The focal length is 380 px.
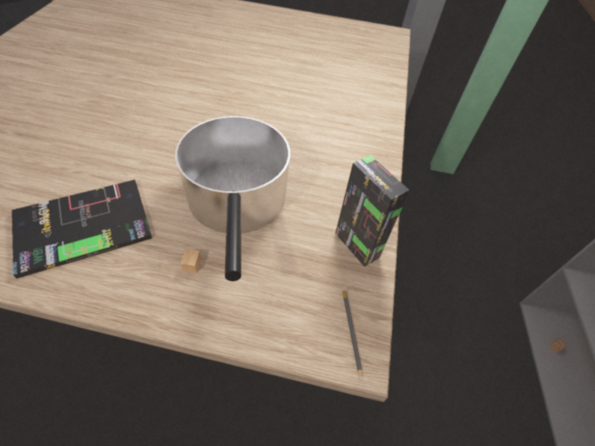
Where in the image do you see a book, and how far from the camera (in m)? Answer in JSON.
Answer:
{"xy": [77, 227], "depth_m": 0.672}

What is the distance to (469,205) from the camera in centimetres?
176.8

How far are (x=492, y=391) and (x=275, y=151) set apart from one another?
3.613 ft

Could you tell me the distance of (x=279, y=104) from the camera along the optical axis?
3.138 feet

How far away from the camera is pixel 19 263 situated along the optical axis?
0.621 m

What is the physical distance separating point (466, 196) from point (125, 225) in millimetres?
1584

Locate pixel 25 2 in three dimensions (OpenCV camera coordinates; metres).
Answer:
(-1.287, -1.045, 1.798)

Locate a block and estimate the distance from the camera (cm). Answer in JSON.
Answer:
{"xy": [190, 261], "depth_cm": 63.1}

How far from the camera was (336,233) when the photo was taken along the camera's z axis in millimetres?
712

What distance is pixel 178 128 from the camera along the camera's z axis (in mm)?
874

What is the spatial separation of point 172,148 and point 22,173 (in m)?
0.291

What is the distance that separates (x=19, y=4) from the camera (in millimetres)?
1785

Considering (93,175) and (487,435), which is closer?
(93,175)

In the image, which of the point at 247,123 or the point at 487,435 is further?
the point at 487,435

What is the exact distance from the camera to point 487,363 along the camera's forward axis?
131.2cm

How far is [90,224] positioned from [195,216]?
0.601 ft

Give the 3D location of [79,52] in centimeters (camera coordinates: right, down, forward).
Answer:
(-59.6, -46.7, 103.9)

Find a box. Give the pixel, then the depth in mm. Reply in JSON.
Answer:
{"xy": [369, 209], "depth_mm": 589}

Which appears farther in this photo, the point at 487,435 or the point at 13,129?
the point at 487,435

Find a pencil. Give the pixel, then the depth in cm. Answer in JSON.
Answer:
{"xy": [352, 333], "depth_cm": 59.1}

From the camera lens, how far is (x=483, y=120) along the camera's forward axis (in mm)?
2194
